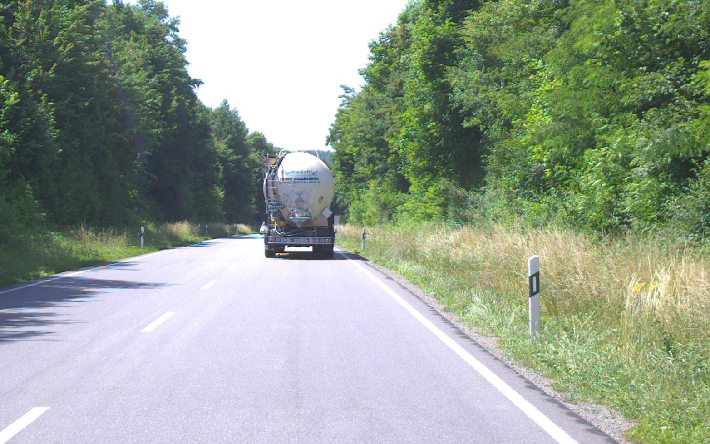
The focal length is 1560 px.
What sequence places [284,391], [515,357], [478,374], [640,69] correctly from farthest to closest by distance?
[640,69] > [515,357] > [478,374] > [284,391]

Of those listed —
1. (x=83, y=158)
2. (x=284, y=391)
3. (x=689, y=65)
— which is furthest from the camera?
(x=83, y=158)

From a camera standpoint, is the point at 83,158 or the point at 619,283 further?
the point at 83,158

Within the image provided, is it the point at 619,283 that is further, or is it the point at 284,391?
the point at 619,283

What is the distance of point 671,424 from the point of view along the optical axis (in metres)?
11.5

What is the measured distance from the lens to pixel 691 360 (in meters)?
12.3

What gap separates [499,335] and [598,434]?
9650mm

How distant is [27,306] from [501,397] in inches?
549

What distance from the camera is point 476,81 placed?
55758mm

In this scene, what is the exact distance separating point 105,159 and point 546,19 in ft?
118

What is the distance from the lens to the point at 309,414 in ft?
38.9

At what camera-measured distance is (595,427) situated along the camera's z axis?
11159mm

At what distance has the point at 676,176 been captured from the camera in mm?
30252

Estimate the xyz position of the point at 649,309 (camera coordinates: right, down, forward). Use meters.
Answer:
(3.06, 0.91, 16.20)

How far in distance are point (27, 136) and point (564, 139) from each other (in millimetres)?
26526

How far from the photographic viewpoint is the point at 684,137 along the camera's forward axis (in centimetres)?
2495

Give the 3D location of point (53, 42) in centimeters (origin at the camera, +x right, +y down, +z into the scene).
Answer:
(-1340, -790, 6894)

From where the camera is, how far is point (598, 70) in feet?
114

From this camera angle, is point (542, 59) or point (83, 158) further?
point (83, 158)

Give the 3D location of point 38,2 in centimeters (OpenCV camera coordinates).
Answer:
(-1409, -973, 6905)

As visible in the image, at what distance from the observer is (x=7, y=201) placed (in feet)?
184

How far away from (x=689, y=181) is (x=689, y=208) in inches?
42.4

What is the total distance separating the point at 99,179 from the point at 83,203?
4760 mm
